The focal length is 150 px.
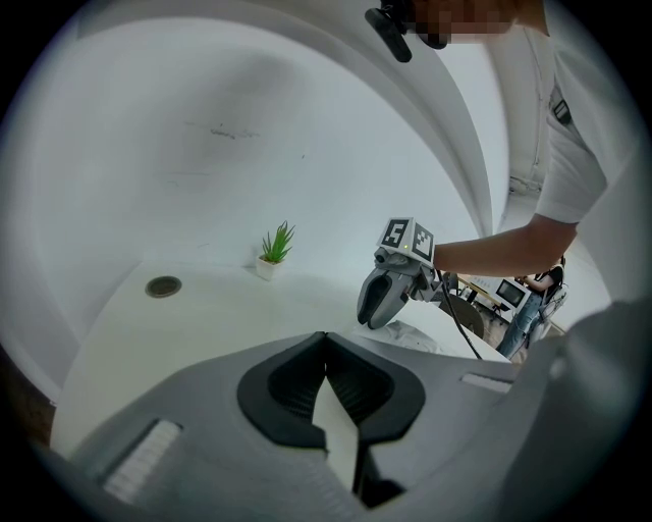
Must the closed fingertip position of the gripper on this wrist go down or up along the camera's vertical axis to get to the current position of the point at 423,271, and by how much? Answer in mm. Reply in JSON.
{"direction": "up", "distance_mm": 34}

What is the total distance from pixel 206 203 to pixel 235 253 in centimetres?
12.9

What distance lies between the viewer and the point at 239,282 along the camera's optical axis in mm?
296

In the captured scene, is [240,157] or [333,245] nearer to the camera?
[240,157]

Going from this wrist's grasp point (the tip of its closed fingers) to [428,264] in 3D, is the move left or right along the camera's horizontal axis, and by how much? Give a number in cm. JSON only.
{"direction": "right", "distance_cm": 15.9}

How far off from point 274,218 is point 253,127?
0.668 feet

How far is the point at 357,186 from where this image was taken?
0.42m

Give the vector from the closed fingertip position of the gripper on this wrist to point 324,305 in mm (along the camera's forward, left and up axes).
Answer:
(207, 10, -44)

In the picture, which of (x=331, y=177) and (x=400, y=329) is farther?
(x=331, y=177)

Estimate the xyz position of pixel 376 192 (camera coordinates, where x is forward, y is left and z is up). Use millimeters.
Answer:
(459, -163, 216)

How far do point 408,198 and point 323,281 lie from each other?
472mm

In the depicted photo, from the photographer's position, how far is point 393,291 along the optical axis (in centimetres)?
23.4

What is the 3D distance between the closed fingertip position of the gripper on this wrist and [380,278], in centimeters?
19.4

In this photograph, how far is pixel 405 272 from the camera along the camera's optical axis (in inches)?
9.23

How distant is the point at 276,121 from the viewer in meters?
0.25

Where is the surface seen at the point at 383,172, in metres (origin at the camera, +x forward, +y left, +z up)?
(0.440, -0.186, 0.279)

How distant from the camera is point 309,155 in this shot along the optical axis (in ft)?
1.04

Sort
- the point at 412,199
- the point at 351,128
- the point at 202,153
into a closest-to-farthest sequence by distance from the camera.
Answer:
the point at 202,153 < the point at 351,128 < the point at 412,199

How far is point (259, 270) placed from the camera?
1.089 ft

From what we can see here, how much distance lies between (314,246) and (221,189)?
0.880ft

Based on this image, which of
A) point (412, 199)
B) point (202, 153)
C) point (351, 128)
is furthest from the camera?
point (412, 199)

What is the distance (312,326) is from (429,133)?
0.82 meters

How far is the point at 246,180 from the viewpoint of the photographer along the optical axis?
28.0 cm

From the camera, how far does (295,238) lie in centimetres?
39.4

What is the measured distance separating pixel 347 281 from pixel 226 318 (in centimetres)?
33.3

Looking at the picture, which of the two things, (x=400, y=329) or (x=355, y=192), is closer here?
(x=400, y=329)

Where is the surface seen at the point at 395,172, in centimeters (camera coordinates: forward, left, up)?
(46.4, -24.2, 29.9)
